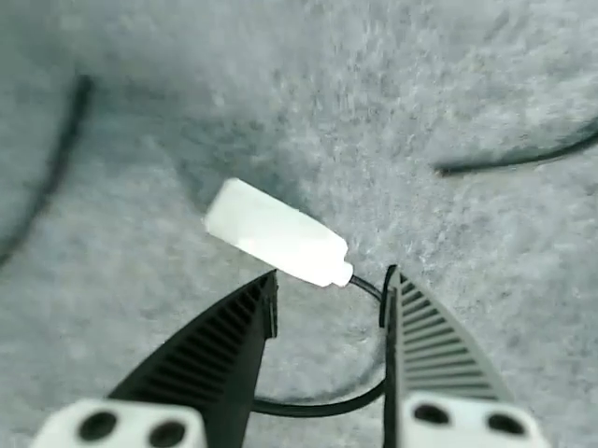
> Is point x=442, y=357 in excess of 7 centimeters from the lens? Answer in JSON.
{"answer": true}
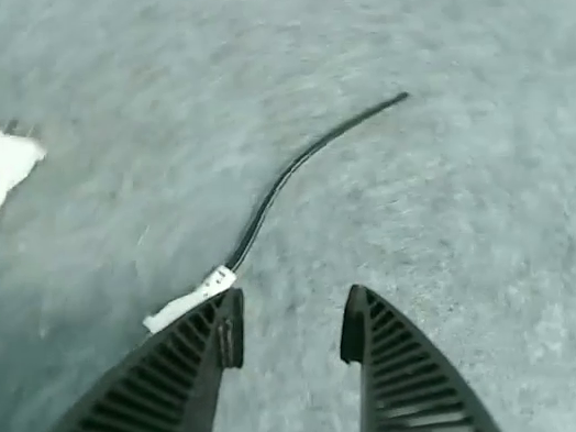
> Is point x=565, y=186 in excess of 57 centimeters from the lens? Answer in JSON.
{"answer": false}
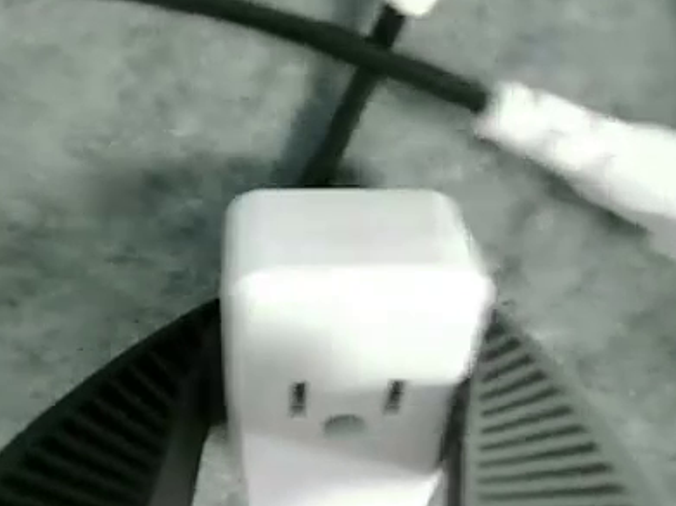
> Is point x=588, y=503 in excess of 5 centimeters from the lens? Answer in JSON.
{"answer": true}
